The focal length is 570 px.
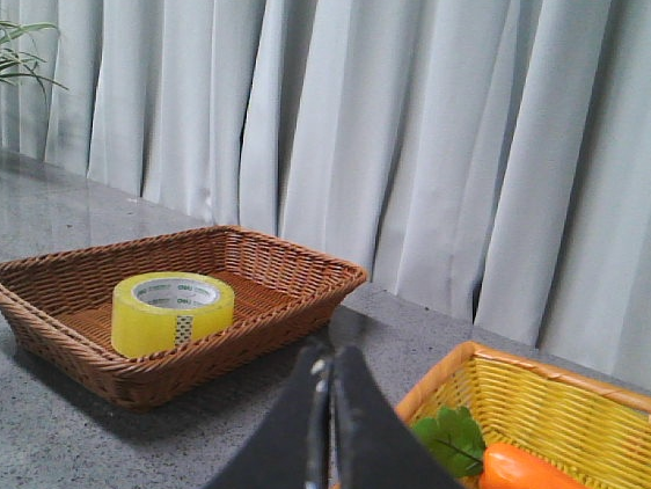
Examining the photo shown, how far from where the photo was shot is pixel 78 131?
3.893 ft

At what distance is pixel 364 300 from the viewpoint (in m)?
0.746

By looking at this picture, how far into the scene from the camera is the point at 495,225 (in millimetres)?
673

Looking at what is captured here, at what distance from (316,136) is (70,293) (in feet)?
1.297

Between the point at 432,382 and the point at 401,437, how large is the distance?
37.1 centimetres

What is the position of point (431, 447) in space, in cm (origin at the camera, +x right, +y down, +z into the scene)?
(7.3, 13.9, 39.4)

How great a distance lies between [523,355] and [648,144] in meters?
0.264

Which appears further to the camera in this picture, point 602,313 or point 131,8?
point 131,8

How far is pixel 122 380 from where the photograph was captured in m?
0.413

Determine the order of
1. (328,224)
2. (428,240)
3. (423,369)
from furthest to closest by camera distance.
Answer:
(328,224)
(428,240)
(423,369)

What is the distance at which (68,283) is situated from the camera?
0.583 meters

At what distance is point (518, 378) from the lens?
48.2cm

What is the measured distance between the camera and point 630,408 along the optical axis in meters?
0.443

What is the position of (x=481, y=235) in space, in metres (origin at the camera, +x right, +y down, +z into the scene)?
(0.189, -0.011, 0.687)

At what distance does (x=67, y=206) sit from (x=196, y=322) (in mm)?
598

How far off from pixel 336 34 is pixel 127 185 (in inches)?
22.28

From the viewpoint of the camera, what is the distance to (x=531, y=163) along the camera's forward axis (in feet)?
2.087

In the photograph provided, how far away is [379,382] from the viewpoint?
548 millimetres

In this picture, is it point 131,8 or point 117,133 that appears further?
point 117,133

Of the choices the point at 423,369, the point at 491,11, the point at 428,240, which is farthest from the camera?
the point at 428,240

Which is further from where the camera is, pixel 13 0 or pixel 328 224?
pixel 13 0

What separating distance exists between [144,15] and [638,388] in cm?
95.2

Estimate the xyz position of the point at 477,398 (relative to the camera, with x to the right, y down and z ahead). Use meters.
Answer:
(0.129, 0.129, 0.483)
